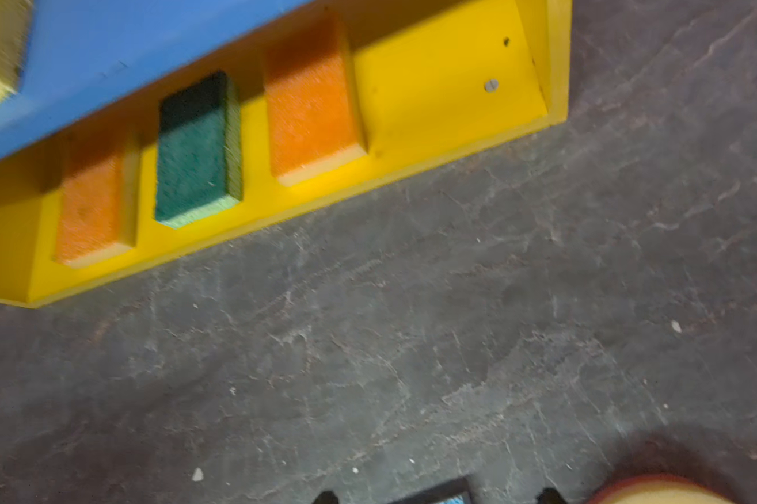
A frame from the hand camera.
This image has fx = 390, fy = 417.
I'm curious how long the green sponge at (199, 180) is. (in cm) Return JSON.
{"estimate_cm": 11.2}
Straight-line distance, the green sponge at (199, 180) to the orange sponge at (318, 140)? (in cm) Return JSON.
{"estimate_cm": 10.6}
